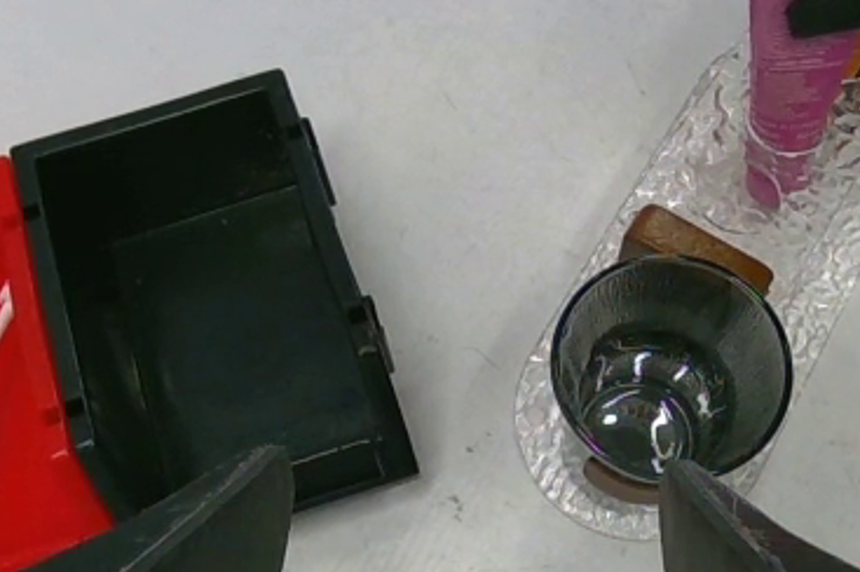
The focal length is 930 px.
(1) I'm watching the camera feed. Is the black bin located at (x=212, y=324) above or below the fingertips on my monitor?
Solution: above
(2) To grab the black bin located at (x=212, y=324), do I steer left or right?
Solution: left
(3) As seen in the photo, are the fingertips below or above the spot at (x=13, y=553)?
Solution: above
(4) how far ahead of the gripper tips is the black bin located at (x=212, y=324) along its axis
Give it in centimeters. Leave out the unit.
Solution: 21.3
